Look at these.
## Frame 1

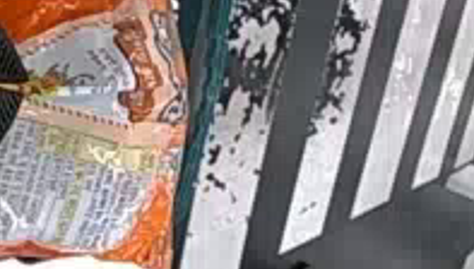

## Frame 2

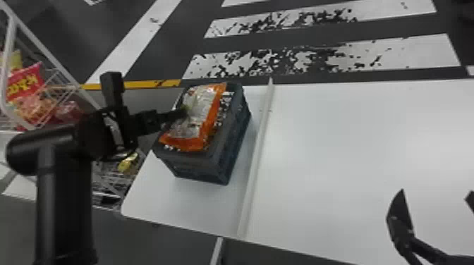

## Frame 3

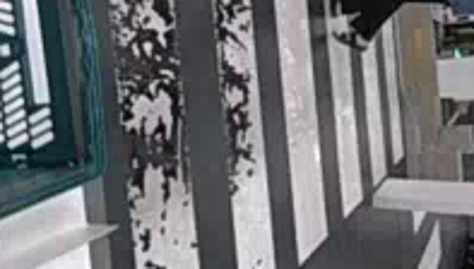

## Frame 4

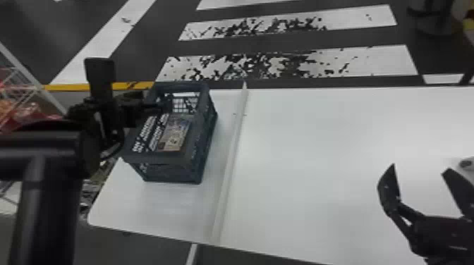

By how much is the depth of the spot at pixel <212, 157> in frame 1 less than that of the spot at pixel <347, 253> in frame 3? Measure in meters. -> 2.13 meters
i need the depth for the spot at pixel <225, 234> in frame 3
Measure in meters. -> around 2.41 meters
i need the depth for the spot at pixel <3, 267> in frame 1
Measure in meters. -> around 0.47 meters
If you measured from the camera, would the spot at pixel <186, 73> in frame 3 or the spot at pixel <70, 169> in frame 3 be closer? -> the spot at pixel <70, 169> in frame 3
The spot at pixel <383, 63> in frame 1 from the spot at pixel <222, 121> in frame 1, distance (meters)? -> around 1.27 meters
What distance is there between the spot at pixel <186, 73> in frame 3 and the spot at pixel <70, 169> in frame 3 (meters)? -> around 1.82 meters
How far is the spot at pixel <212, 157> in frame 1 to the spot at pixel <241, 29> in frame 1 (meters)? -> around 0.48 meters
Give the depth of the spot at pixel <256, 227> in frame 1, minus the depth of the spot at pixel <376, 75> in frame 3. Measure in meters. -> -2.71 meters
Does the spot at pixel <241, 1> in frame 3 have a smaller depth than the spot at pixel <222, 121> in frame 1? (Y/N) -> N
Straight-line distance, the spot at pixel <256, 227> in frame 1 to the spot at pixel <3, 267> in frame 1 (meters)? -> around 1.96 meters
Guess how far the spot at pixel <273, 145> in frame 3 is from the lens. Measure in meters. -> around 2.91 meters
